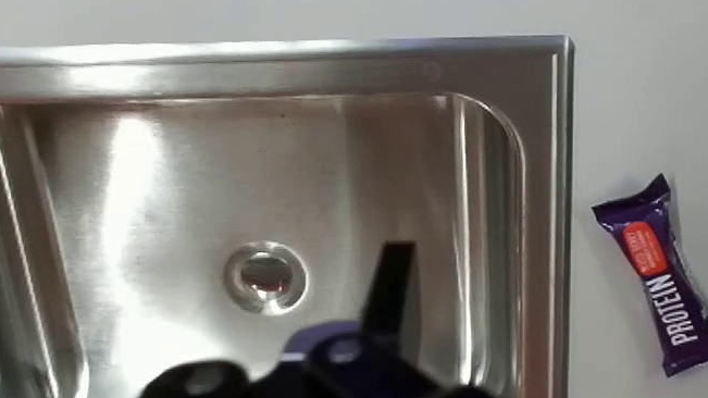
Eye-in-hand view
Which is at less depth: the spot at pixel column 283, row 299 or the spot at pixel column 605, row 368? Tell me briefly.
The spot at pixel column 605, row 368 is nearer.
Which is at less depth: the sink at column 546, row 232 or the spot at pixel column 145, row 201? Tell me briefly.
The sink at column 546, row 232 is nearer.
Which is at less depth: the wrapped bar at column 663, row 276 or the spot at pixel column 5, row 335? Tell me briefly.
The wrapped bar at column 663, row 276 is nearer.
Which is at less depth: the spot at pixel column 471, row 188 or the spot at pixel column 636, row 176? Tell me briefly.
The spot at pixel column 636, row 176 is nearer.
